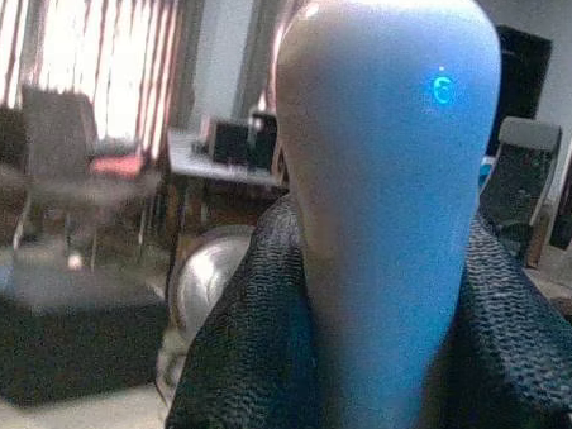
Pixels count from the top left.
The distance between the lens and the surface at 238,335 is 63 mm.
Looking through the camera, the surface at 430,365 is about 66 mm away.
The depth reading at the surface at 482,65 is 58 mm.
